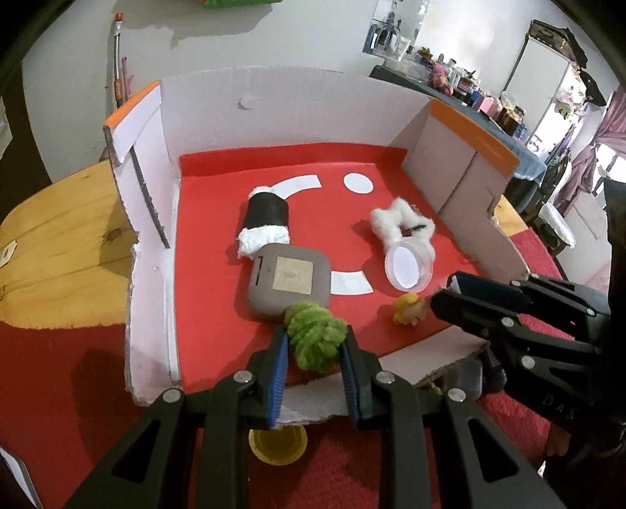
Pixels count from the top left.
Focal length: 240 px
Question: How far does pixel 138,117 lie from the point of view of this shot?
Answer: 89 mm

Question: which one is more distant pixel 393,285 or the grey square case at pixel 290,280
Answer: Pixel 393,285

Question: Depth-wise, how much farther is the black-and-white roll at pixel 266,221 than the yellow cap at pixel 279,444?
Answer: 61 mm

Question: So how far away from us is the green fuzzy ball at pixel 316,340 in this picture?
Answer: 106 mm

